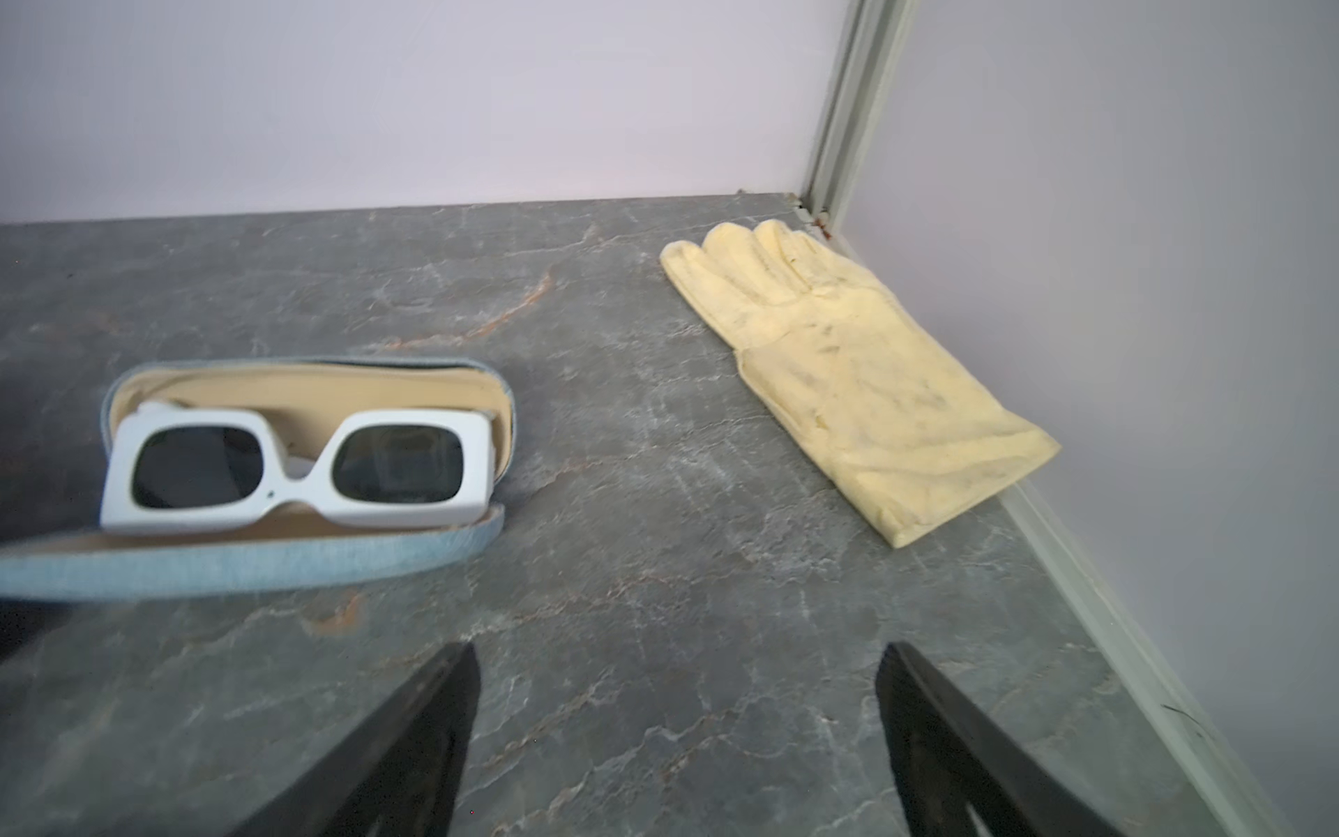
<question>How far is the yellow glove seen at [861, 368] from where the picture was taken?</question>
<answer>28.2 cm</answer>
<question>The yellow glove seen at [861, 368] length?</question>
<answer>25.0 cm</answer>
